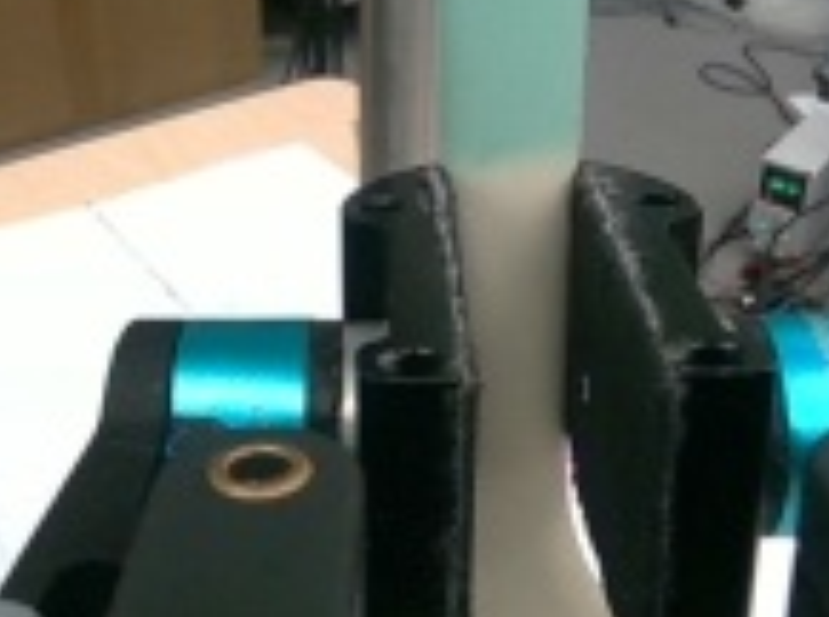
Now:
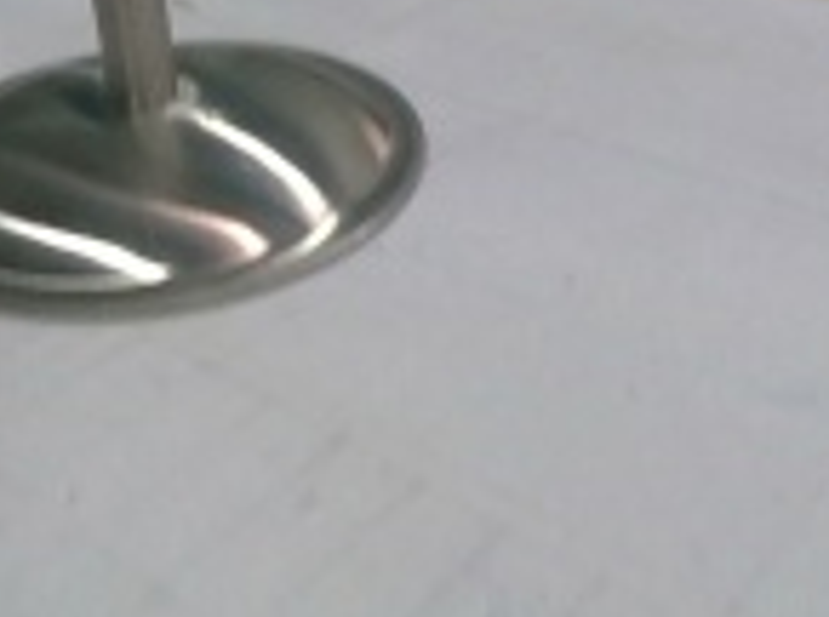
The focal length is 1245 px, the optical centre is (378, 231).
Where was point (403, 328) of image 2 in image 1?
out of view
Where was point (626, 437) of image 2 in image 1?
out of view
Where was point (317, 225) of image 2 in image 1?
out of view
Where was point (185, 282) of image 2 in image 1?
out of view
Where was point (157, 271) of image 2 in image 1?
out of view
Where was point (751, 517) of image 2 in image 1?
out of view
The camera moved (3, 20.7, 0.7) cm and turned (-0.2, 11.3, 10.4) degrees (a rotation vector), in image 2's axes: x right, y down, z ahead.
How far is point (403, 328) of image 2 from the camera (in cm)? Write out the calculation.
Same point in image 1: out of view, so can't triangulate
Estimated depth ≈ 27.9 cm
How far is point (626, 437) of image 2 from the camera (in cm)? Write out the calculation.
Same point in image 1: out of view, so can't triangulate
Estimated depth ≈ 24.6 cm
